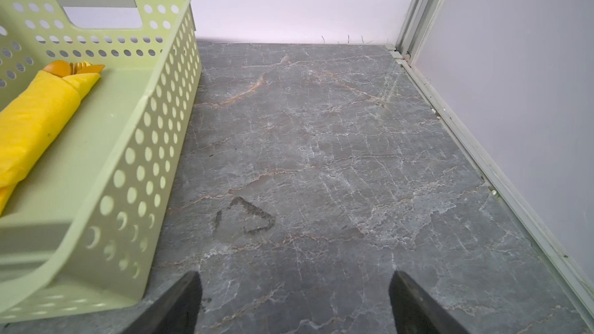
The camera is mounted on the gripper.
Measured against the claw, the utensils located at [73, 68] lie left.
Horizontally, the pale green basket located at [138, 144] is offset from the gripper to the left.
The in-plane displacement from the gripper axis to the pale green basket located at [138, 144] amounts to 92 millimetres to the left and 34 millimetres up.
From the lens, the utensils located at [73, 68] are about 263 millimetres away.
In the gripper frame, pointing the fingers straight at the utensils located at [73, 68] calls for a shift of 258 millimetres to the left and 57 millimetres up.
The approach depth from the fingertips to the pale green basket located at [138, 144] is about 61 millimetres.
